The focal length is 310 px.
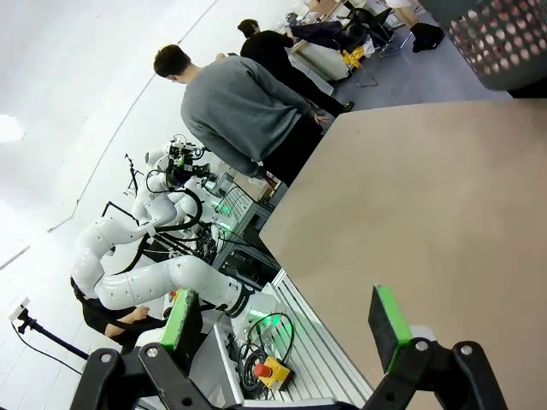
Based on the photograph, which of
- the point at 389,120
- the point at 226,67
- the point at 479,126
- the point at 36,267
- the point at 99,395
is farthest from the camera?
the point at 36,267

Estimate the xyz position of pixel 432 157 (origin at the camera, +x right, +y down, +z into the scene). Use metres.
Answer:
(0.343, -0.117, 0.606)

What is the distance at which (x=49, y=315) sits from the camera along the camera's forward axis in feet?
7.00

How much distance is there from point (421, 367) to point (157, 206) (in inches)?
45.27

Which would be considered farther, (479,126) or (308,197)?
(308,197)

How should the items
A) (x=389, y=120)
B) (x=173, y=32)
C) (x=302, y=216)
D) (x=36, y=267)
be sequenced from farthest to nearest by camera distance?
1. (x=173, y=32)
2. (x=36, y=267)
3. (x=302, y=216)
4. (x=389, y=120)

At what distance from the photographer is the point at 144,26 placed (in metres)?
3.19

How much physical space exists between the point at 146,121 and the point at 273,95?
275.4 cm

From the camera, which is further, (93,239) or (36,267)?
(36,267)

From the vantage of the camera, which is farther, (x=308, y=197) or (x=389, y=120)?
(x=308, y=197)

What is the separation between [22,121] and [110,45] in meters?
1.58

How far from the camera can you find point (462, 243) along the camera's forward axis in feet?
1.43

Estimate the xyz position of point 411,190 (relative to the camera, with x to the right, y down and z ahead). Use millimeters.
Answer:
(292, -45, 614)

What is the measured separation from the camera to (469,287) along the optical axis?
383mm

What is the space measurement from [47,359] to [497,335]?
8.481 ft

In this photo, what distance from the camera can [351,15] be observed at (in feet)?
9.86

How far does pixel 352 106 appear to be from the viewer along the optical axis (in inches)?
135.38

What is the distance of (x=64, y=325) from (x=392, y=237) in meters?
2.83

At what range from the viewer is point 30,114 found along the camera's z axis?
3019mm

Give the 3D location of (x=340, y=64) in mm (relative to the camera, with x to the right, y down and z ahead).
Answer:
(885, -1977, 3768)

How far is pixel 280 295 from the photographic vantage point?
1.11 meters

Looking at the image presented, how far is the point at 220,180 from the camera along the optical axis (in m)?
3.08

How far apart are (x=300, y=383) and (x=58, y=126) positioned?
163.27 inches
